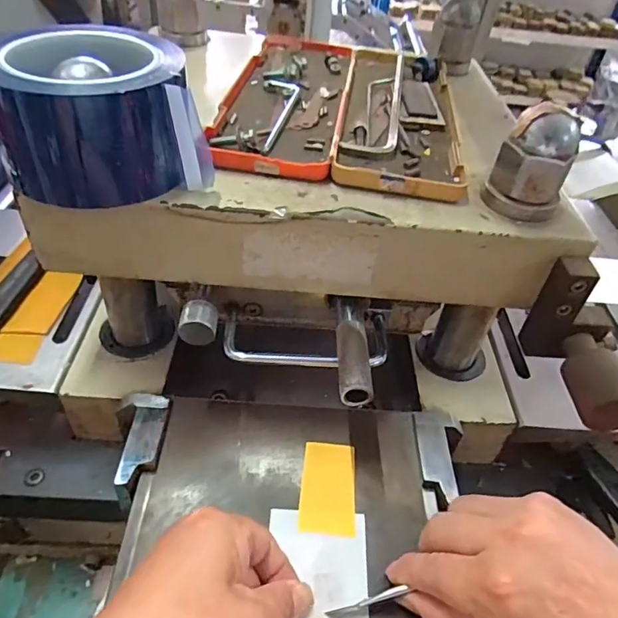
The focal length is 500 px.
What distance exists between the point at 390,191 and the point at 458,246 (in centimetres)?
5.5

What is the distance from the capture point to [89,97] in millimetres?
265

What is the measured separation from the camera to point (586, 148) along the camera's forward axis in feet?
2.82

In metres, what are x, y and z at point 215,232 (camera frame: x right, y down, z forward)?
(-0.057, -0.047, 0.304)

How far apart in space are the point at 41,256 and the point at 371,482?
263 mm

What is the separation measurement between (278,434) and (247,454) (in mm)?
28

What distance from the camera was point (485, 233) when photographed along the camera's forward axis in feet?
0.98

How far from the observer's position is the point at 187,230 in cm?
30.2

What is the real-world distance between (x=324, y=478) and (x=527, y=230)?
0.21 metres

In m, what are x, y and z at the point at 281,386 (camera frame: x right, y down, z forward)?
(-0.023, 0.065, 0.418)

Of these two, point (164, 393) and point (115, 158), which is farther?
point (164, 393)

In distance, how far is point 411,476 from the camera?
34.6 centimetres

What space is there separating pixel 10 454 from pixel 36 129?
10.46 inches

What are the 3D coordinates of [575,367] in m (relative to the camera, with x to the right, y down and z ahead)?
(0.170, 0.037, 0.317)

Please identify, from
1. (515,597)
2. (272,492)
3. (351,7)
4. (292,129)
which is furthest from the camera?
(351,7)

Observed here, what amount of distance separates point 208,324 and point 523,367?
0.27 m

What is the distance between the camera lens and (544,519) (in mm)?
243

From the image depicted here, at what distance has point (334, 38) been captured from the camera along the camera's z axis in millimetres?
1556

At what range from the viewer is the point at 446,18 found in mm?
477

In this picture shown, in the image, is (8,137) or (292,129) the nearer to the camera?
(8,137)

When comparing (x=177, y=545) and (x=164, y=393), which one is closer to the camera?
(x=177, y=545)

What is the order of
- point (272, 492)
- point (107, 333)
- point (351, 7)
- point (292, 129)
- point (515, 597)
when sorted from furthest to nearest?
point (351, 7) > point (107, 333) > point (292, 129) > point (272, 492) > point (515, 597)

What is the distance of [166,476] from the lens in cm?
33.2
